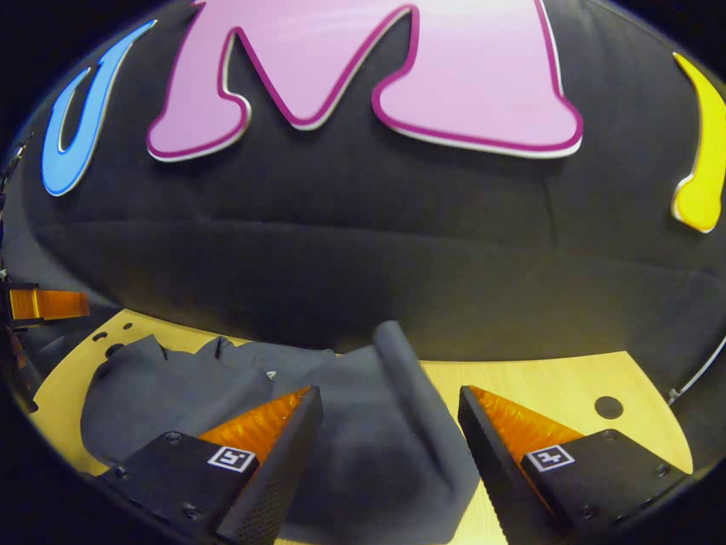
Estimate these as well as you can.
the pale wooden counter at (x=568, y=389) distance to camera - 27.8 centimetres.
